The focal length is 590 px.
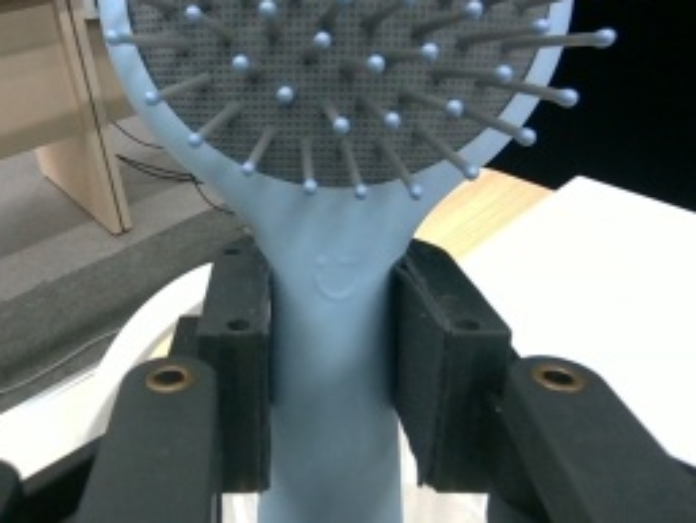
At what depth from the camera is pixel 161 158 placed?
6.729 ft

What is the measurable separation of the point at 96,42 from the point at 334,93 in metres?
1.528

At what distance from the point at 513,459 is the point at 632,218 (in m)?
0.429

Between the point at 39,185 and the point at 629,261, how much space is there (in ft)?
6.499

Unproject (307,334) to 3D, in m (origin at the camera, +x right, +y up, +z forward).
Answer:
(-0.007, -0.011, 0.092)

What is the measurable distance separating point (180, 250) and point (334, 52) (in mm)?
1623

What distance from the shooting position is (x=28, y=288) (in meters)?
1.465

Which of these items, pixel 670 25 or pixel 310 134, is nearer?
pixel 310 134

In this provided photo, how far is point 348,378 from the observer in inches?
3.70

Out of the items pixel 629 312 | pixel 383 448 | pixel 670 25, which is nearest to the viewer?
pixel 383 448

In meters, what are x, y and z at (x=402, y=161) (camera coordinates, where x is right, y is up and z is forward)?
(0.008, 0.015, 0.086)

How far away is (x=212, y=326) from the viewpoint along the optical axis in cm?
7.6

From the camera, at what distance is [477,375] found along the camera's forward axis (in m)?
0.079

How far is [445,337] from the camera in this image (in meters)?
0.077

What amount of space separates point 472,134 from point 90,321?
145.6cm

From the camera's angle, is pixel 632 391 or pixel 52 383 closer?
pixel 632 391

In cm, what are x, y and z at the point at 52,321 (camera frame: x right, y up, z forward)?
(-72.9, -14.8, 137.3)

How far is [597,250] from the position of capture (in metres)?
0.422

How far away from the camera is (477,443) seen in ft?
0.269

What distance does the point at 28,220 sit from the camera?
1.736m

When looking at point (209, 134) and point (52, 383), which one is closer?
point (209, 134)

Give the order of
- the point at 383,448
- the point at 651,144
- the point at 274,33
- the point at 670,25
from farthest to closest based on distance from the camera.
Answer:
the point at 651,144, the point at 670,25, the point at 383,448, the point at 274,33

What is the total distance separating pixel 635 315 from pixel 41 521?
1.201 ft
